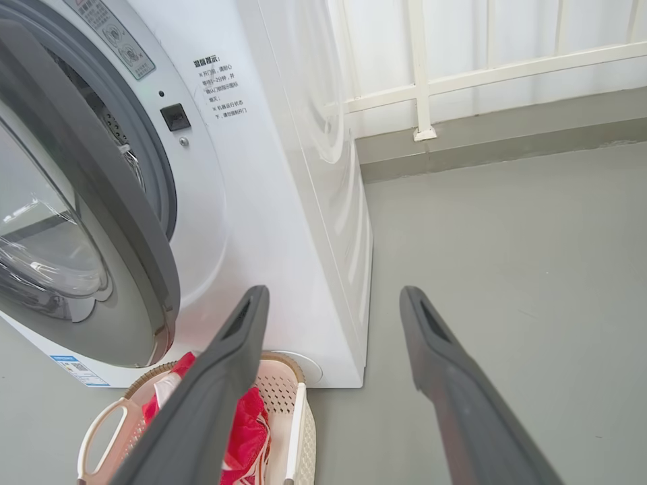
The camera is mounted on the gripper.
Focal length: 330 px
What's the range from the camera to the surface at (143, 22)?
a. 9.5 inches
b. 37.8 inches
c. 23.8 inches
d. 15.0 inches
a
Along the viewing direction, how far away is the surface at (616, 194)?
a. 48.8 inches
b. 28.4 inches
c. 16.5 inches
b
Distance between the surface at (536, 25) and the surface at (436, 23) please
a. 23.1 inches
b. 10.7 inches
b
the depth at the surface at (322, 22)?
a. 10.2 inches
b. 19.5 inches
b
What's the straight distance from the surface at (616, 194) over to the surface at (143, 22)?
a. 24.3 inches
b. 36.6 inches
b
